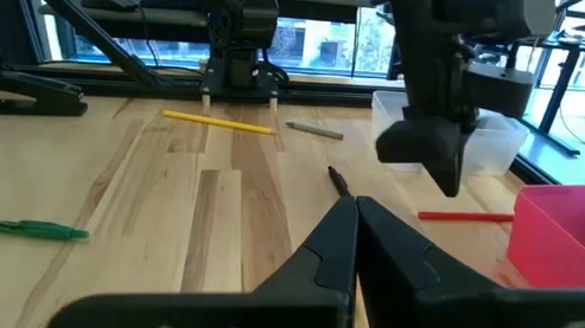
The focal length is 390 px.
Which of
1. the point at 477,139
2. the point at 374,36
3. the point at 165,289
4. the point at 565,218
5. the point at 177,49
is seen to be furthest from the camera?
the point at 374,36

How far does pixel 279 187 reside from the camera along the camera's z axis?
426 mm

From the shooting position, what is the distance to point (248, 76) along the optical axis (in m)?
0.634

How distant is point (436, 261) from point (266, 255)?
27.7 centimetres

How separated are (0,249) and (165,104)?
0.331 meters

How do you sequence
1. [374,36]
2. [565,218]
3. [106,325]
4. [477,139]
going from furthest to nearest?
[374,36] > [477,139] > [565,218] > [106,325]

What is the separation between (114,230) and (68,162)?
140 mm

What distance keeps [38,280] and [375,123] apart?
1.350 feet

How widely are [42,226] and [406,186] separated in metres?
0.360

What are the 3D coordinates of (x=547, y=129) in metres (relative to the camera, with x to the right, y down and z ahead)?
(2.122, -0.284, 3.013)

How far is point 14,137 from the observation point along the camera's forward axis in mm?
472

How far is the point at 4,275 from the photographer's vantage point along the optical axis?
0.295 metres

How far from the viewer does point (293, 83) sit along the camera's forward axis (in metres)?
0.689

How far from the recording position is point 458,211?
0.413 metres

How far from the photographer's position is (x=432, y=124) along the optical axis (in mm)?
329

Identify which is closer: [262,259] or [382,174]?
[262,259]

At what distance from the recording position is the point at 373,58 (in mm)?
3218

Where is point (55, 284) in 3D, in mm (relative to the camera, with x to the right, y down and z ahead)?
(-168, 86, 290)

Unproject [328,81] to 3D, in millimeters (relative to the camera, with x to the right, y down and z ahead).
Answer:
(72, -166, 758)

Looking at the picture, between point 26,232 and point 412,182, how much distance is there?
0.382 m

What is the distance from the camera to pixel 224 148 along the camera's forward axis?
0.497 m

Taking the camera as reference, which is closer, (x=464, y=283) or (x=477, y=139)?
(x=464, y=283)

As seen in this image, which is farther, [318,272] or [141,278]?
[141,278]
